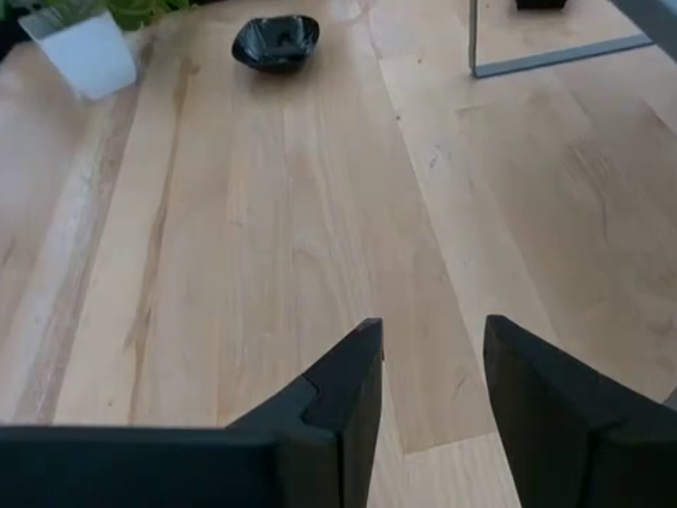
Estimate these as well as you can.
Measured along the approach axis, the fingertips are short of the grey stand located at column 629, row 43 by 347 mm.
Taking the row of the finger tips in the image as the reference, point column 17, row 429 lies below it.
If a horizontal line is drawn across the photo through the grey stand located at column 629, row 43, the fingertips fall below it.
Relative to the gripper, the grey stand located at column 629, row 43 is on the right.
